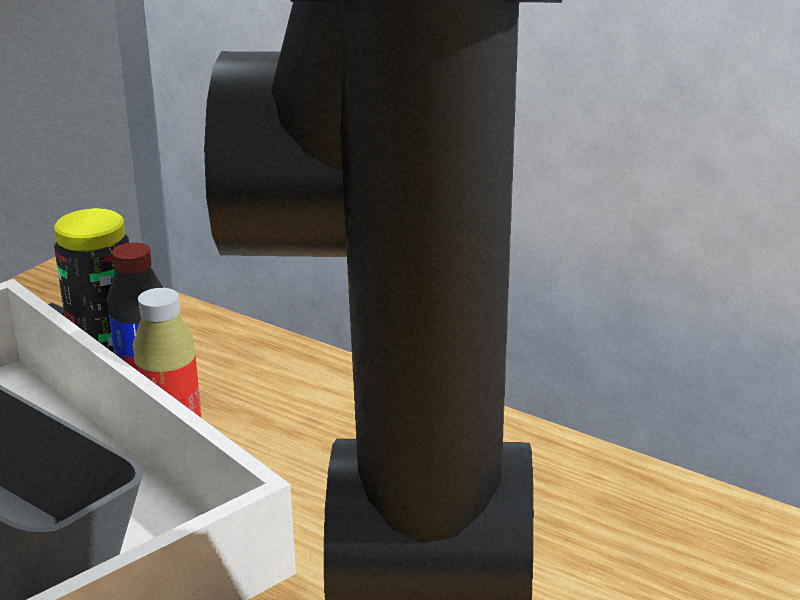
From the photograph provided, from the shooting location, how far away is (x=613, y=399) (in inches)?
47.84

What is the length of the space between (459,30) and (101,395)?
603mm

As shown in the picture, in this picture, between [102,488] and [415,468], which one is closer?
[415,468]

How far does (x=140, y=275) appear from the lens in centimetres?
104.0

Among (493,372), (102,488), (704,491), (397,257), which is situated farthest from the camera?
(704,491)

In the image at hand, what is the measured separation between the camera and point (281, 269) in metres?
1.404

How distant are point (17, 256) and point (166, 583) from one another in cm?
256.0

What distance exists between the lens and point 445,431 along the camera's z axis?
64.0 centimetres

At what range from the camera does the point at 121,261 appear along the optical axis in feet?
3.383

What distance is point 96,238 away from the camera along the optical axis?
1059 mm

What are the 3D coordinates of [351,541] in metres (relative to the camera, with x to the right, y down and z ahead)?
(-0.025, 0.127, 0.687)

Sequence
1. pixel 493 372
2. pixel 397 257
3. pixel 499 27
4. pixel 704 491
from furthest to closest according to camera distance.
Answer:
pixel 704 491 > pixel 493 372 > pixel 397 257 > pixel 499 27

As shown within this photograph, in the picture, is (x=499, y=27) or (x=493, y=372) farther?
(x=493, y=372)

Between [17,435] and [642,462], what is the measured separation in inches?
18.31

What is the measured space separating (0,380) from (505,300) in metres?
0.636

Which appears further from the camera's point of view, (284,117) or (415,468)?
(415,468)

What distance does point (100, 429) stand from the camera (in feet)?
3.445

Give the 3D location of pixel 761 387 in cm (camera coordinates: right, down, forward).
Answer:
(30.9, 7.5, 111.8)

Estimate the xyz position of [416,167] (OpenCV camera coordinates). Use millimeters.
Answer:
(7, -56, 552)

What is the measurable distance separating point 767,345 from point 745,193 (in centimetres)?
13.5

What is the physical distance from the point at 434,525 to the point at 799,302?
1.669 ft

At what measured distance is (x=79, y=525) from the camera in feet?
2.662

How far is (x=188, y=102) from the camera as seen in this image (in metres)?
1.385
